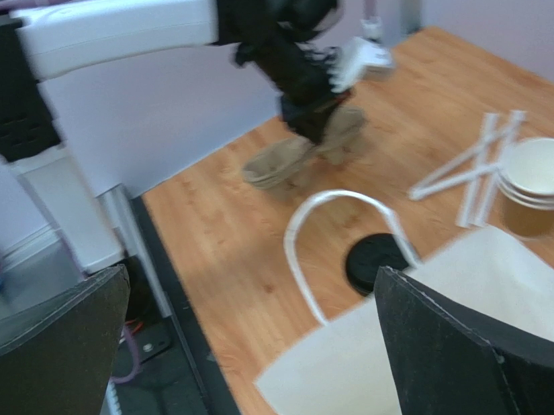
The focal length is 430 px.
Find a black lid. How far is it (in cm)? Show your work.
Pixel: (375, 253)
Opposite edges: (348, 279), (396, 244)
Size in the image = √((396 − 348)² + (279 − 244)²) = 59 px
Actual size ≈ 7.3 cm
Distance from the camera = focal length × actual size / size in the image = 430 × 7.3 / 59 = 53.2 cm
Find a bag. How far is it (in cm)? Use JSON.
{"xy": [327, 383], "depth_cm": 36.9}
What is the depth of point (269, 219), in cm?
73.7
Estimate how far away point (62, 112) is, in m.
0.766
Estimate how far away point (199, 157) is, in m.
0.956
